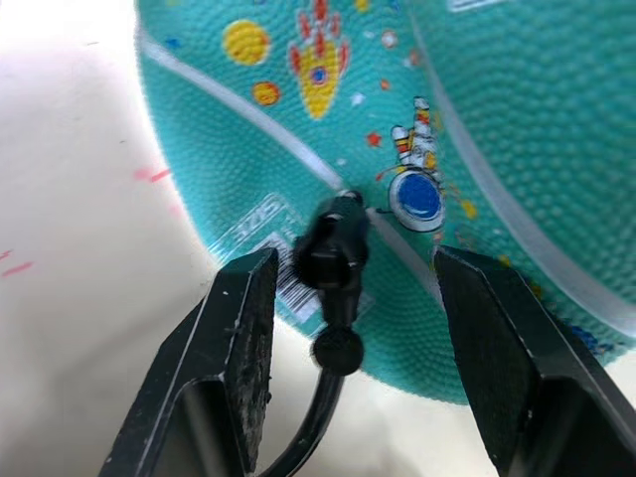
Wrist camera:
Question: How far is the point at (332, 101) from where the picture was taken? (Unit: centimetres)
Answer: 11.9

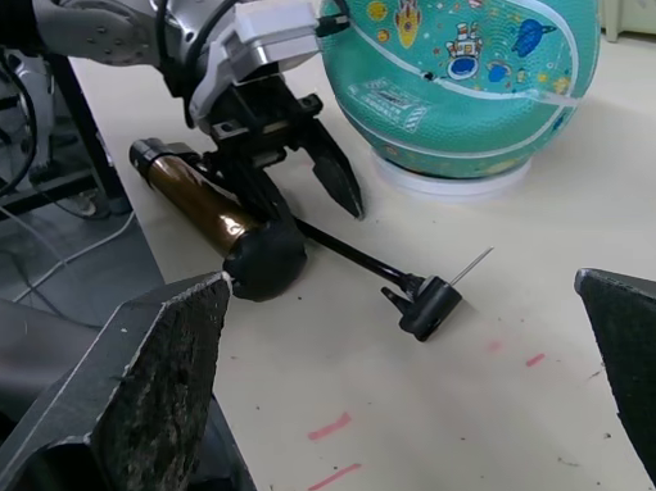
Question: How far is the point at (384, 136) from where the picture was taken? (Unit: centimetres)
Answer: 31.2

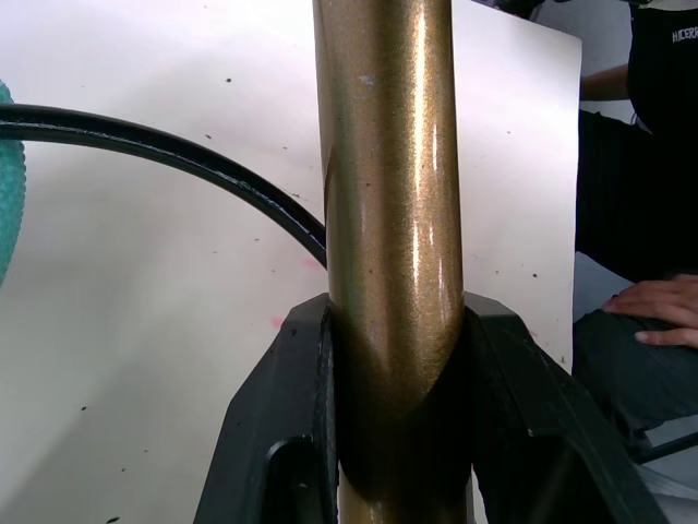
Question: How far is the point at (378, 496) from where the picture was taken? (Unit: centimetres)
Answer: 7.3

